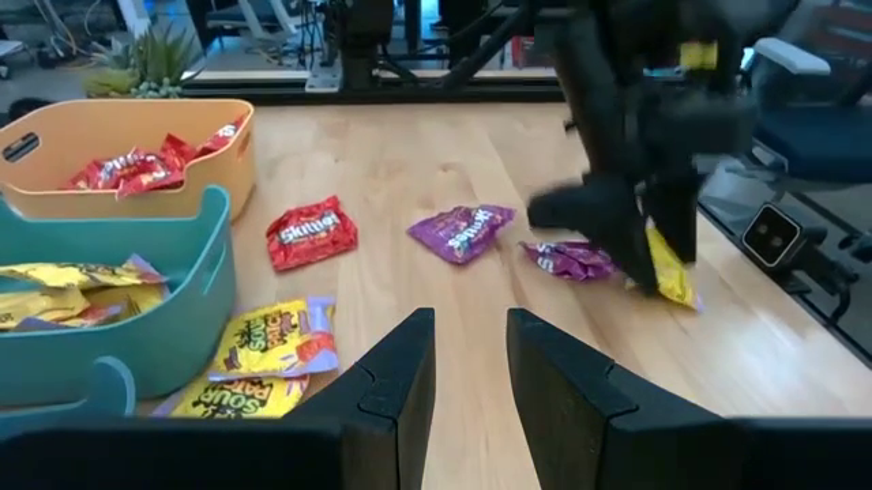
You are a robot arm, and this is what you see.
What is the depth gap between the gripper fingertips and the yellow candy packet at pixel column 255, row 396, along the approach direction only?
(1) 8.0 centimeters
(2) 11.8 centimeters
2
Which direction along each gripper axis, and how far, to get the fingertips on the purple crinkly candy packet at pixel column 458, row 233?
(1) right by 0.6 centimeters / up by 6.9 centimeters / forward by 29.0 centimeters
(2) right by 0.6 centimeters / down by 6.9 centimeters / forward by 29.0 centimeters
2
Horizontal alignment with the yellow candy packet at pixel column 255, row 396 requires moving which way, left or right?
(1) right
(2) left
2
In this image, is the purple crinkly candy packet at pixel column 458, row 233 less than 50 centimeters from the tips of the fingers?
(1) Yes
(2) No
1
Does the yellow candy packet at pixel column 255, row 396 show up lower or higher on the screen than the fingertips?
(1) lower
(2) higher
1
